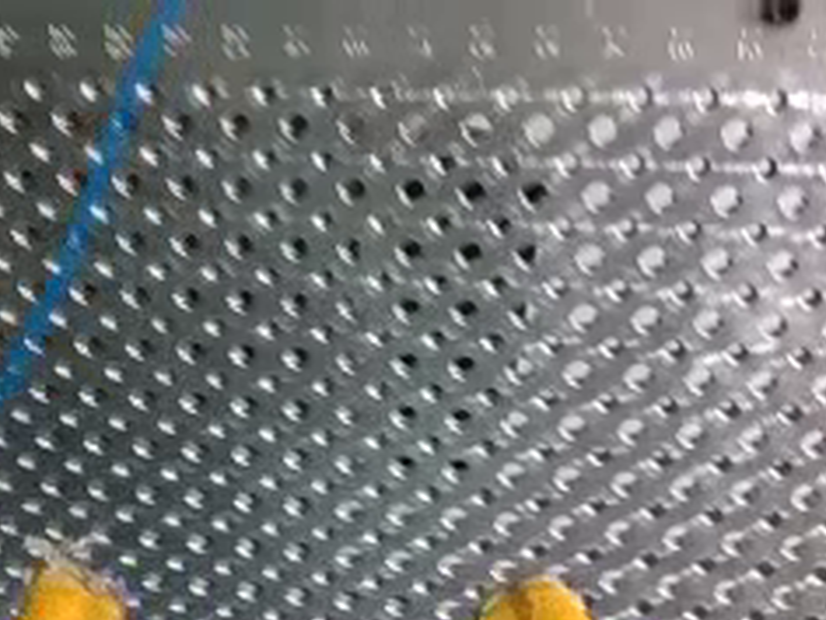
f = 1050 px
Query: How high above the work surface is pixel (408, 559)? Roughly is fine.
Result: ~0 mm
